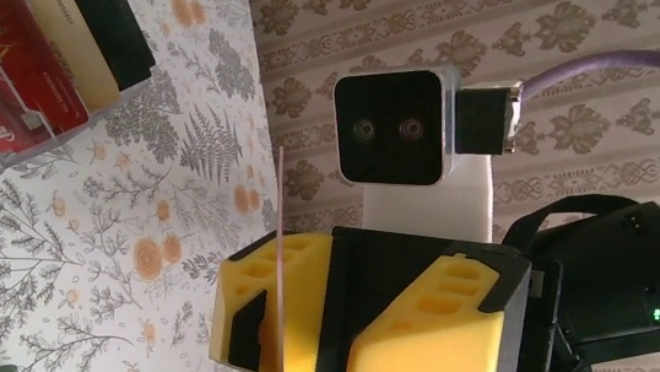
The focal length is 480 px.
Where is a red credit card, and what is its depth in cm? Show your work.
Location: (12, 34)
Edge pixels: (4, 71), (49, 46)
Apparent span = √((49 - 4)² + (71 - 46)²) = 51 px
True span ≈ 3.1 cm
Depth = focal length · true span / apparent span = 480 · 3.1 / 51 = 29.2 cm
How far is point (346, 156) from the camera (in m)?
0.188
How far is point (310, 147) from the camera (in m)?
0.802
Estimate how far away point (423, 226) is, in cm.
18.6
